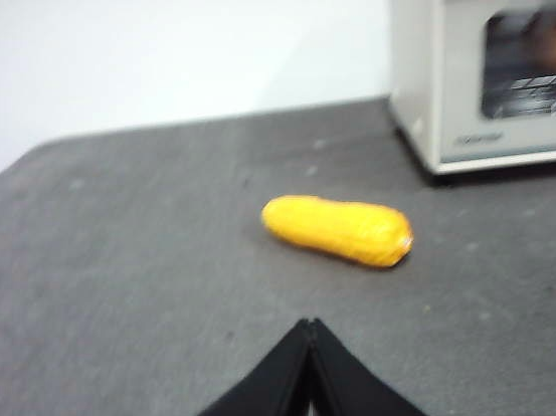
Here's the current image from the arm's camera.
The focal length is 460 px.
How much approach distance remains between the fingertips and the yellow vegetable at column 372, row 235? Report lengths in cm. about 20.8 cm
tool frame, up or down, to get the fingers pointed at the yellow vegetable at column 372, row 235 down
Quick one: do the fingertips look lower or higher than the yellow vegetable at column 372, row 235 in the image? lower
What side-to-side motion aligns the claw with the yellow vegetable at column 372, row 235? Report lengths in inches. right by 1.8 in
